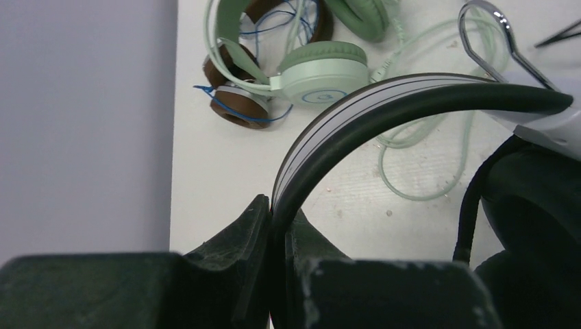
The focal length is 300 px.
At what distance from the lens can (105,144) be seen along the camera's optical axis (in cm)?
46.3

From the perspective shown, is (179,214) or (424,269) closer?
(424,269)

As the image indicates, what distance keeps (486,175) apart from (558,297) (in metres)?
0.055

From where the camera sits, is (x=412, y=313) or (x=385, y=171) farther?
(x=385, y=171)

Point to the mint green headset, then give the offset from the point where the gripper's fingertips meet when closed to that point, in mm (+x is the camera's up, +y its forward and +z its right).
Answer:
[318,72], offset (113, 147, 35)

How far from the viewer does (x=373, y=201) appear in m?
0.344

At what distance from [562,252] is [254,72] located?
0.324 meters

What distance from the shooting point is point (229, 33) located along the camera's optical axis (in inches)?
14.89

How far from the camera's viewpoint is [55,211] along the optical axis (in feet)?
1.300

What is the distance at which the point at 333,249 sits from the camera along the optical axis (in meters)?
0.084

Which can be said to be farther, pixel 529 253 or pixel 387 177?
pixel 387 177

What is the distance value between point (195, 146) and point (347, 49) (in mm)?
312

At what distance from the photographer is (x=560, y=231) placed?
113 millimetres

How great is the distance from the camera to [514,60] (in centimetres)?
28.8

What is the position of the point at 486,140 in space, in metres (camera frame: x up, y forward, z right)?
(0.028, 0.296, 0.199)

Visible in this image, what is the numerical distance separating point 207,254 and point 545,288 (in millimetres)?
141

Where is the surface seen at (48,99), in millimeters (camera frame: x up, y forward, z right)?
(95, 403, -331)

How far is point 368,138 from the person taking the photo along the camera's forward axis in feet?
0.294
